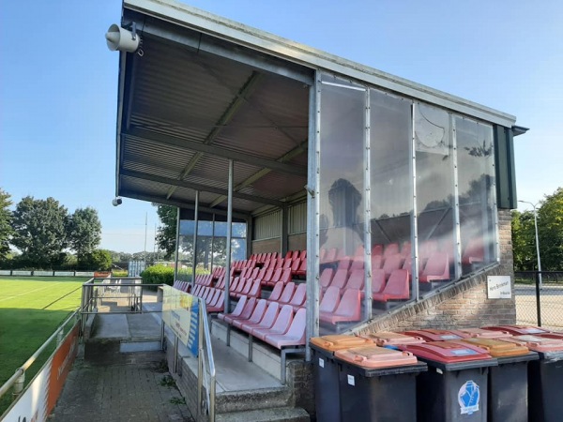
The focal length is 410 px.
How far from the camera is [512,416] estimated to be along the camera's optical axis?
359cm

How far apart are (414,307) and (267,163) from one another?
15.8 ft

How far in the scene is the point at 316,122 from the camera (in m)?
4.91

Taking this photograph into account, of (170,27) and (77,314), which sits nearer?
(170,27)

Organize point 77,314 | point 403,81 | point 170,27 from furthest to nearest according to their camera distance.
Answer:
point 77,314 → point 403,81 → point 170,27

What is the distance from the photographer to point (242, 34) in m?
4.56

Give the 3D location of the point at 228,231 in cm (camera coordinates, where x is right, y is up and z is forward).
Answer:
(-117, -44, 902)

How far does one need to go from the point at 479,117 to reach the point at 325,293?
152 inches

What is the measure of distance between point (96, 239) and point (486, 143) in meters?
64.4

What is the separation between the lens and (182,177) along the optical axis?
1215 cm

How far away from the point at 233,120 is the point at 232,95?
1.03m

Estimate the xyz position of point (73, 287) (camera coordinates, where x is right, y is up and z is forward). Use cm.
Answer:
(-1445, -532, 2847)

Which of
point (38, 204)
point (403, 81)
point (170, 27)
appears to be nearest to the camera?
point (170, 27)

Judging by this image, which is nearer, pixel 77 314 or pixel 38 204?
pixel 77 314

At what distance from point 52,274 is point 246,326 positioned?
52.7 metres

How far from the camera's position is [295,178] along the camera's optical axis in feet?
38.0

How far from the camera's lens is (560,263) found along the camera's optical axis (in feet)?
127

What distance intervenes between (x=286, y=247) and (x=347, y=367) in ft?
36.5

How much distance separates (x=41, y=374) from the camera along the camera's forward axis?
3943 millimetres

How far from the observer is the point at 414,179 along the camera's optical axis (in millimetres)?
5562

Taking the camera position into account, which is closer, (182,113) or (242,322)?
(242,322)

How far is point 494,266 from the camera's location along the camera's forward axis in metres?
6.06

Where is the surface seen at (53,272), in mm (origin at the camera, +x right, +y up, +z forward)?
(-27921, -7542, 50250)
